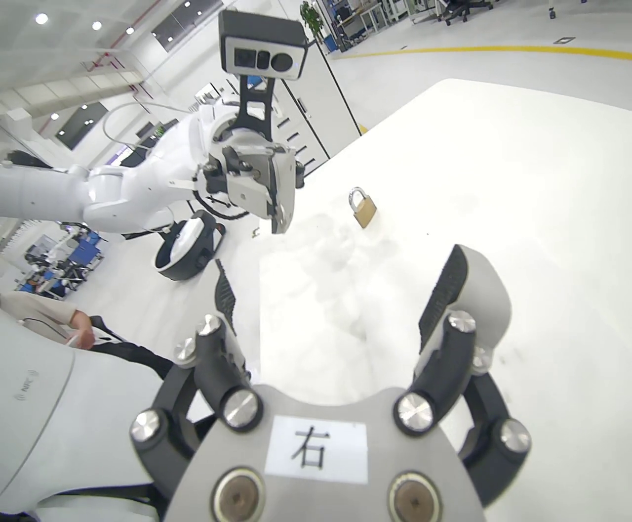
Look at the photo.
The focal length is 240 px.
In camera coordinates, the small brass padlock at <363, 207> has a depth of 37.9 centimeters.
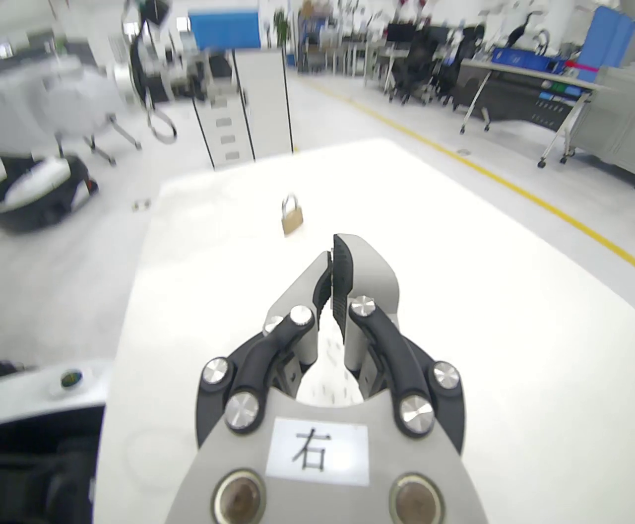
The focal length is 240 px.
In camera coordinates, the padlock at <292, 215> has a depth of 38.5 centimeters.
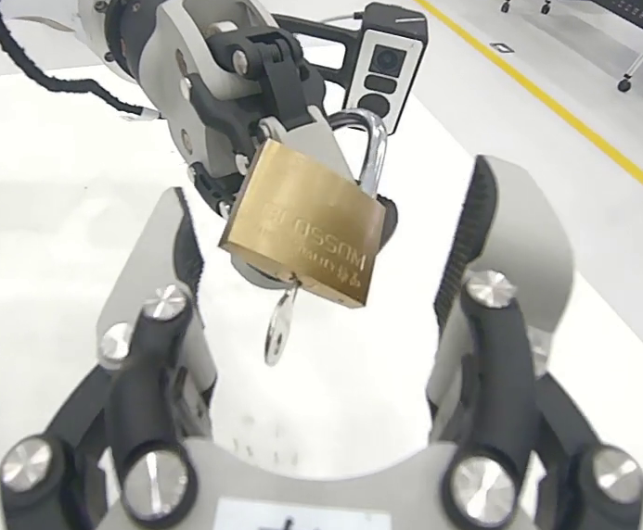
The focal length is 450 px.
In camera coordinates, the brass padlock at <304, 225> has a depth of 11.9 centimeters.
